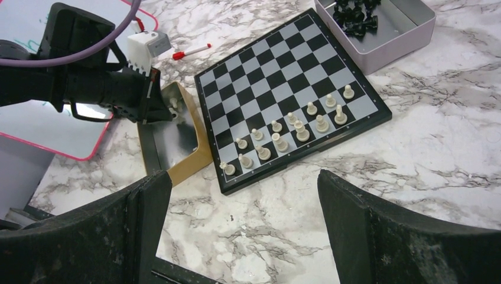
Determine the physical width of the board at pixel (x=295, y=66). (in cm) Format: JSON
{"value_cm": 28}
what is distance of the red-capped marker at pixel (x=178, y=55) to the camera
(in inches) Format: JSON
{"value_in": 25}
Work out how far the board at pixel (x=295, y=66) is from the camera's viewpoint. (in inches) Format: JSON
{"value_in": 18}
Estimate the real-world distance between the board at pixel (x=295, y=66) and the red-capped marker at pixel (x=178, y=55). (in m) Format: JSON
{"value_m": 0.32}
